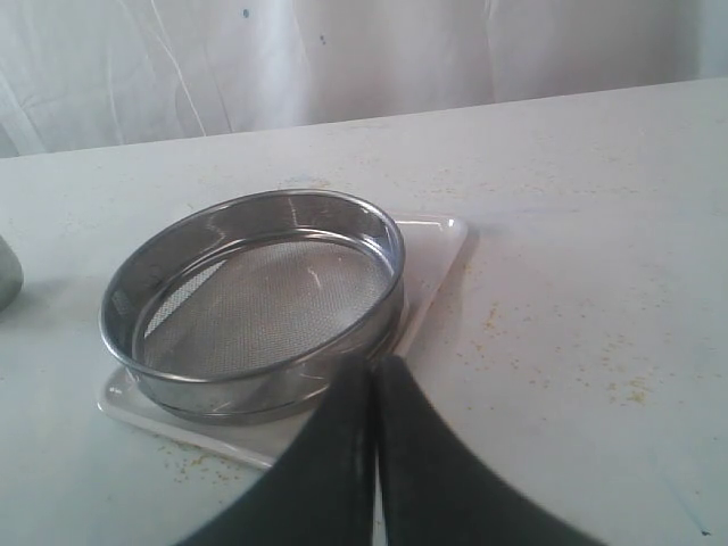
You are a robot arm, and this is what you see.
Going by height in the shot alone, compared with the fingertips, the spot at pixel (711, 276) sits higher.
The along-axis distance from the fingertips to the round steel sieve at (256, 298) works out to 297 mm.
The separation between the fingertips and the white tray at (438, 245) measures 343 mm.
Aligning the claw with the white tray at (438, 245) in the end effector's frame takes 64 mm to the right and 82 mm down.
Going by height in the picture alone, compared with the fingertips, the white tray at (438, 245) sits higher.
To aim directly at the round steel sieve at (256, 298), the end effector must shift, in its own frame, down.
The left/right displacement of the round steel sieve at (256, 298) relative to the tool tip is 81 mm to the left.
